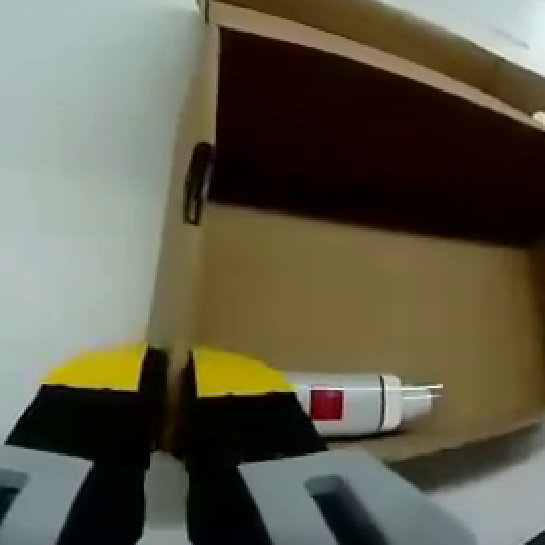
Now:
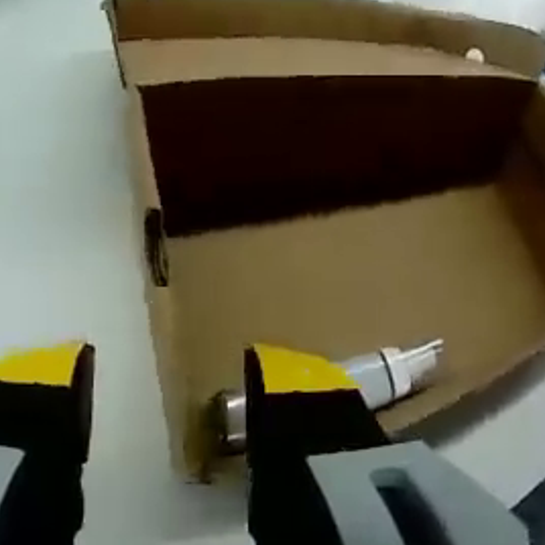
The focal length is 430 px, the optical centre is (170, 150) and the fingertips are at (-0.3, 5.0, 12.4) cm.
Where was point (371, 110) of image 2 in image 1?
[436, 129]
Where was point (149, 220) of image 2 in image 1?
[197, 154]
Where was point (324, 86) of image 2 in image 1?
[398, 89]
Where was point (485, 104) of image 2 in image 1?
[543, 163]
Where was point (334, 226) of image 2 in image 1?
[370, 239]
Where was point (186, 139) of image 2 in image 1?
[254, 94]
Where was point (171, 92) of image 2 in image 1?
[250, 43]
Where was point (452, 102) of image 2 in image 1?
[513, 152]
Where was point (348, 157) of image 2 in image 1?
[402, 173]
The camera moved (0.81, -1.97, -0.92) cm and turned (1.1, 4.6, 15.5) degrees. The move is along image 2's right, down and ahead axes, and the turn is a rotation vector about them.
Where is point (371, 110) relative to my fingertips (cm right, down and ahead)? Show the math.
Match in image 1: (436, 129)
Lens distortion: too large to triangulate
Depth by eye ≈ 21.8 cm
Right of the camera ≈ 11.1 cm
Down from the camera ≈ -2.2 cm
From the fingertips = (right, down, depth) − fingertips = (11.1, -2.2, 21.8) − (-0.3, 5.0, 12.4) = (11.4, -7.2, 9.4) cm
Between the fingers? no
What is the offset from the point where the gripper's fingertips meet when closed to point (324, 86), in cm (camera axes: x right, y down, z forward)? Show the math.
Match in image 1: (398, 89)
Lens distortion: too large to triangulate
Depth by eye ≈ 20.1 cm
Right of the camera ≈ 7.6 cm
Down from the camera ≈ -3.1 cm
From the fingertips = (right, down, depth) − fingertips = (7.6, -3.1, 20.1) − (-0.3, 5.0, 12.4) = (7.9, -8.1, 7.7) cm
Between the fingers? no
